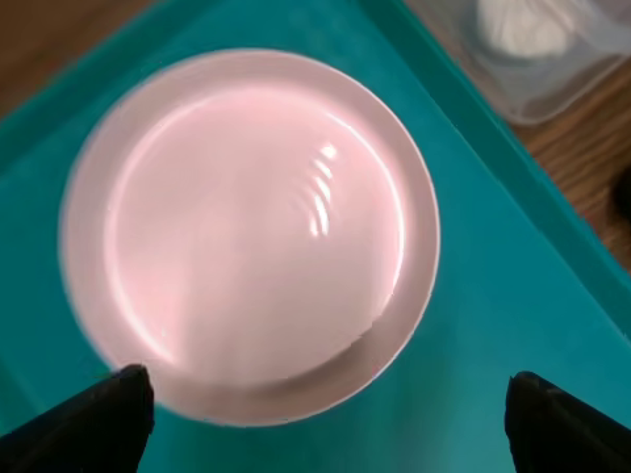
- How far from the camera would you say point [443, 277] is? No need to be exact. Tell me briefly.
- Close to 23 cm.
- How far apart are point [234, 139] and point [443, 277] in real space, point to point? No need to be exact. Tell me briefly.
- Roughly 13 cm.
- i need the depth for point [234, 139]
No need to be exact. Tell me briefly.
- Its depth is about 23 cm.
- How far away does point [79, 76] sit from the point where this was shot? No need to be exact. Tell me briefly.
- It's roughly 23 cm from the lens.
- How far is point [429, 321] to point [220, 318]? No need to be exact. Tell me briefly.
- Around 11 cm, point to point.
- Report the depth value at point [174, 126]. No need to be exact. Tell me briefly.
- Around 23 cm.
- Distance from point [79, 76] to point [174, 126]? No need to be exact. Tell me briefly.
- Approximately 6 cm.
